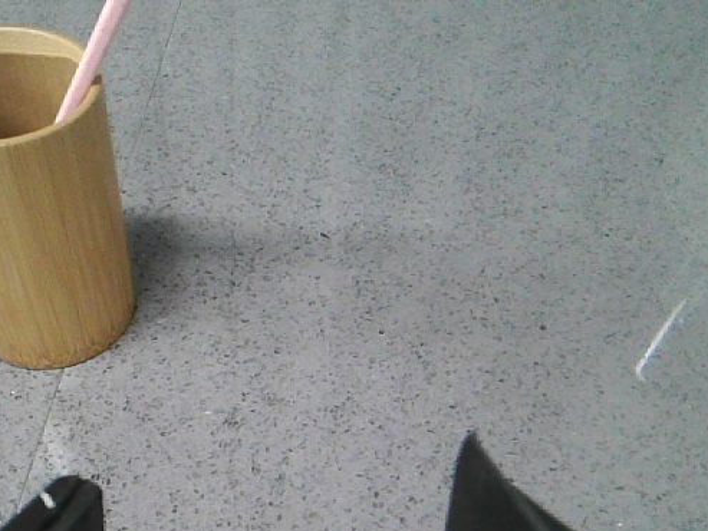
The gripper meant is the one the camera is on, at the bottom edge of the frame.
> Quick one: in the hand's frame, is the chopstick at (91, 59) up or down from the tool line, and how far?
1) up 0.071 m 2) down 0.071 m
1
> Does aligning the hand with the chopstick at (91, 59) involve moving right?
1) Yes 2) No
2
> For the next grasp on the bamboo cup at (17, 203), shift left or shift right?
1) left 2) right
1
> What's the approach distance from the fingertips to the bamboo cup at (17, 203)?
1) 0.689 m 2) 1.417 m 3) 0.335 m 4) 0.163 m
4
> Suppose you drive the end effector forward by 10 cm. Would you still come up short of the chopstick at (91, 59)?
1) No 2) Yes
2
